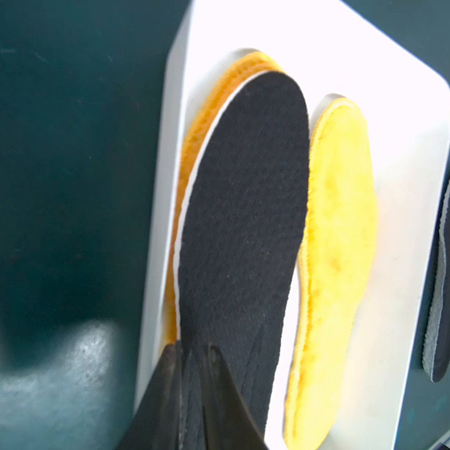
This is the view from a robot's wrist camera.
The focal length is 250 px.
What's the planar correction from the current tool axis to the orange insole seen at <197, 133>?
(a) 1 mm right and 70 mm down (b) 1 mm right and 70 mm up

b

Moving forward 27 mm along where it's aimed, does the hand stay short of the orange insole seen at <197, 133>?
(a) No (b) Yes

b

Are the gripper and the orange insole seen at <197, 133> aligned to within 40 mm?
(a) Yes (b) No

b

